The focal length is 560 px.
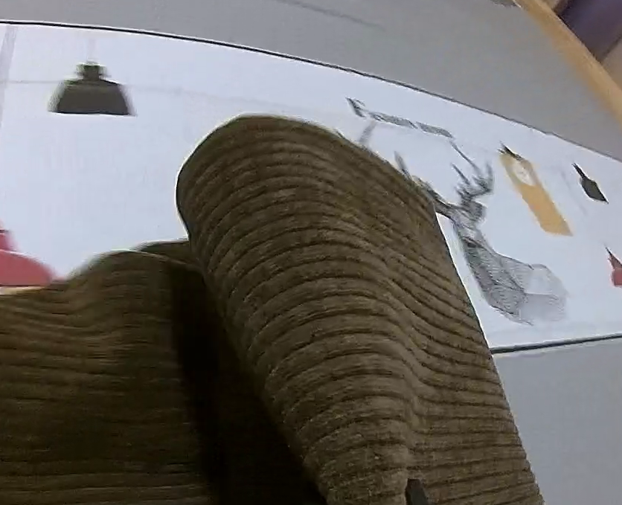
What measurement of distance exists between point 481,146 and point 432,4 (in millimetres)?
408

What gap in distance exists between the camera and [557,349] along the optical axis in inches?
16.77

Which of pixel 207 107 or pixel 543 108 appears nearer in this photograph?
pixel 207 107

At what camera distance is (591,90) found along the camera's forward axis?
1053mm

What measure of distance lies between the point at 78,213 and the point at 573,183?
0.598 m

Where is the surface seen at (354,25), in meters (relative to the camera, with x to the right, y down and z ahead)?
(0.047, -0.284, 0.646)

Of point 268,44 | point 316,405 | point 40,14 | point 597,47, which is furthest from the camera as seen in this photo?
point 597,47

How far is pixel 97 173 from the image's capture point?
330 millimetres

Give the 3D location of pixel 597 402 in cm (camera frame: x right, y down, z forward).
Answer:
(23.9, 11.9, 40.7)

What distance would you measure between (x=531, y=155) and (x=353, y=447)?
2.019ft

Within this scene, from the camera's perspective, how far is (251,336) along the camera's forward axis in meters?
0.135

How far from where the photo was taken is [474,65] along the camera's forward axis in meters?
0.753

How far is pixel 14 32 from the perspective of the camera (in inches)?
14.98

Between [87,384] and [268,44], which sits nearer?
[87,384]

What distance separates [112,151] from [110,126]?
2.6cm

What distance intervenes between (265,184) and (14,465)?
14.4cm

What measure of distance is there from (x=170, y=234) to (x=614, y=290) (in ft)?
1.554

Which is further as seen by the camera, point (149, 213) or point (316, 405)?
point (149, 213)

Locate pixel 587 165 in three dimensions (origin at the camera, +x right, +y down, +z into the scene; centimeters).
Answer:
(39.8, -14.2, 73.8)

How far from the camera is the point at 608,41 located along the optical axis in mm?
1382

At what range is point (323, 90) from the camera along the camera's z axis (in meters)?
0.511

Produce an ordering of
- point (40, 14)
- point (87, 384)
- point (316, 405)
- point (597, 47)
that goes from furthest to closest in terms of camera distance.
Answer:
1. point (597, 47)
2. point (40, 14)
3. point (87, 384)
4. point (316, 405)

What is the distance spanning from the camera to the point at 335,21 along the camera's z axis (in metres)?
0.625
